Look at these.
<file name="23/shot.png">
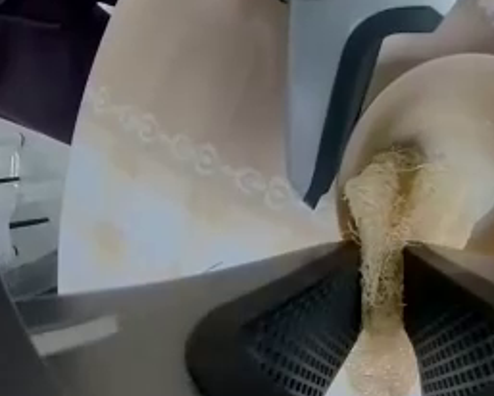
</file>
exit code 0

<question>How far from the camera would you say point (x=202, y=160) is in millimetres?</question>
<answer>210 millimetres</answer>
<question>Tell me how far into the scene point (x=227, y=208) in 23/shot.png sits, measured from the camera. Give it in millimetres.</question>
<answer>211 millimetres</answer>
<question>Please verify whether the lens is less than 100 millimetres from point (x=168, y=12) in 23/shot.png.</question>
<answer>no</answer>
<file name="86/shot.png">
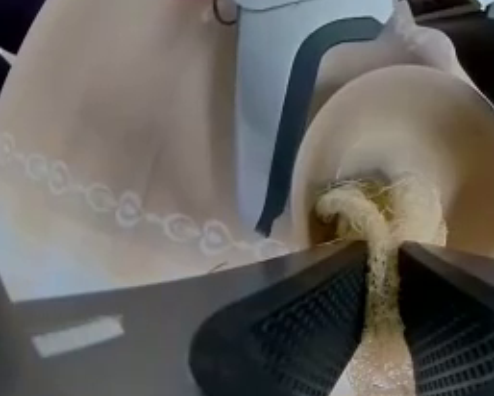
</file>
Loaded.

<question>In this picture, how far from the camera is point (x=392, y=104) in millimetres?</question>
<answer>117 millimetres</answer>
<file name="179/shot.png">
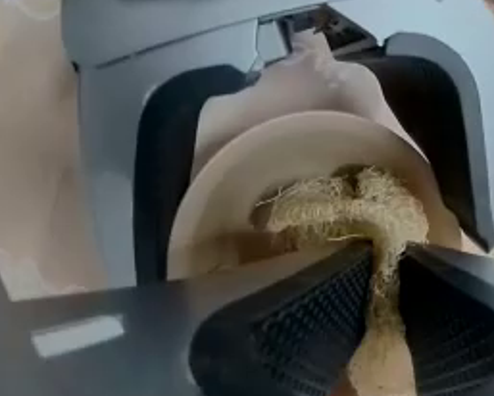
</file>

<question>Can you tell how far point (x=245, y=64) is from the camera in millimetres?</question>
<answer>96 millimetres</answer>
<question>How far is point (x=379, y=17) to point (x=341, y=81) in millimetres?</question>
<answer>96 millimetres</answer>
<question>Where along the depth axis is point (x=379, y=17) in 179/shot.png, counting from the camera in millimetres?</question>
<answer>78 millimetres</answer>
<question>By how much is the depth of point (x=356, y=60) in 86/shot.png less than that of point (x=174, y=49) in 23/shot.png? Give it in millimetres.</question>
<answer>36 millimetres</answer>
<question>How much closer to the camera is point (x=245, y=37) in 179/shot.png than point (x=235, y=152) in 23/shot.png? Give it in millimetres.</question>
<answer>106 millimetres</answer>
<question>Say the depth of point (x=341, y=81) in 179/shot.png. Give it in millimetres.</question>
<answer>172 millimetres</answer>
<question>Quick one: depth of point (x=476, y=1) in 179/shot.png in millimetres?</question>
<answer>66 millimetres</answer>
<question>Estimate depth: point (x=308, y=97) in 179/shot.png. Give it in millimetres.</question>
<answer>172 millimetres</answer>
